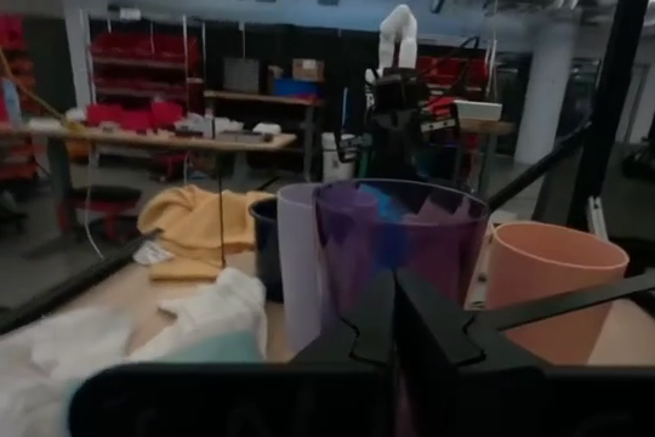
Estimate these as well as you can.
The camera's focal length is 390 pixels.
With respect to the gripper, is the orange cup located on the left or on the right? -> Right!
Give the distance from the end effector fingertips to the purple tumbler @ <405, 225>. Give it in centimetres. -> Looks like 6.8 cm.
What forward distance along the tool axis separates the fingertips from the orange cup, in centimetres? -> 10.5 cm ahead.
